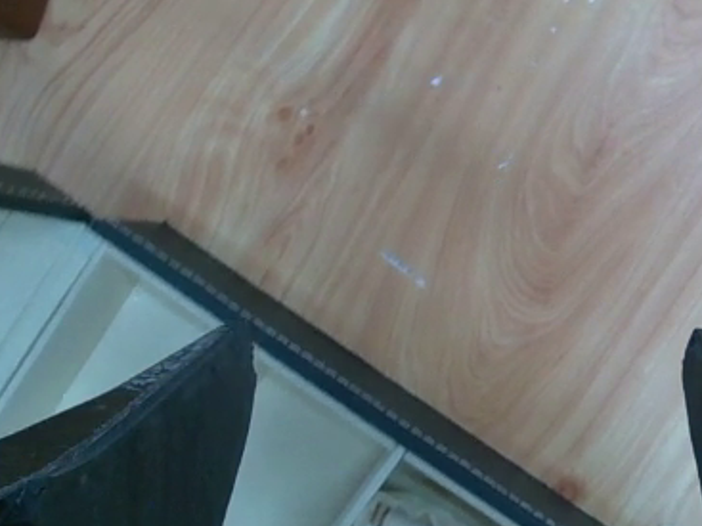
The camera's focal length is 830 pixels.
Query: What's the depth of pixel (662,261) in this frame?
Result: roughly 0.295 metres
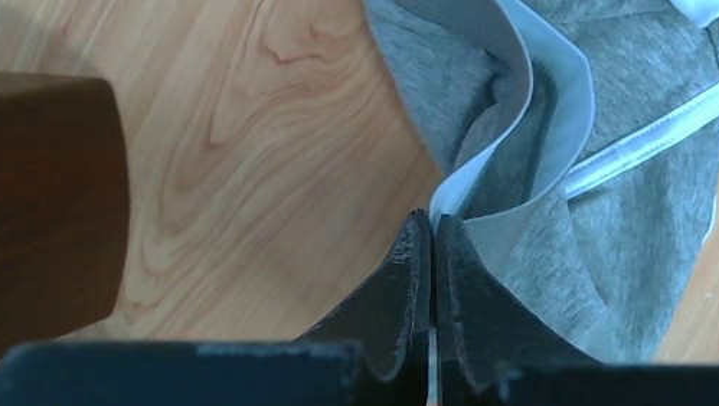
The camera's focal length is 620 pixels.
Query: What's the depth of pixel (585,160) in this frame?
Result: roughly 0.202 metres
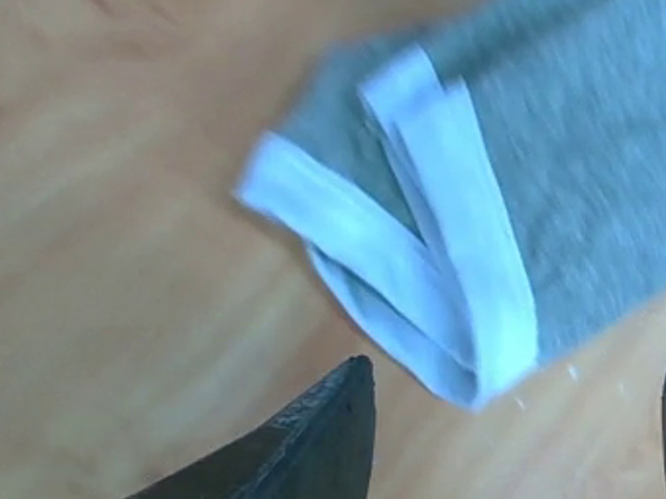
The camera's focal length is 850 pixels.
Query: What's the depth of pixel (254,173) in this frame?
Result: roughly 0.224 metres
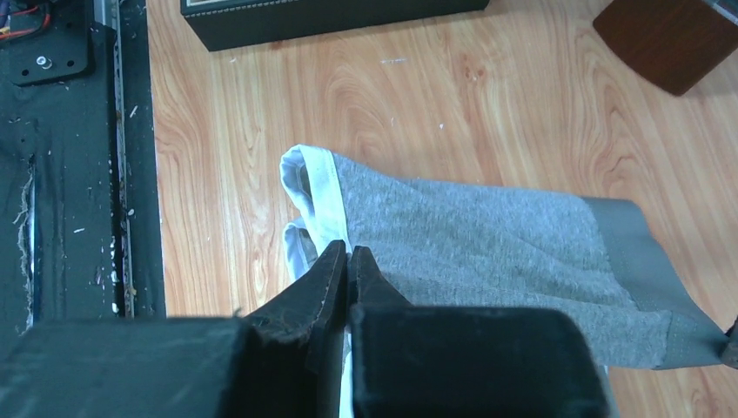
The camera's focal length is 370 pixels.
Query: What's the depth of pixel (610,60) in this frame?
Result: roughly 0.306 metres
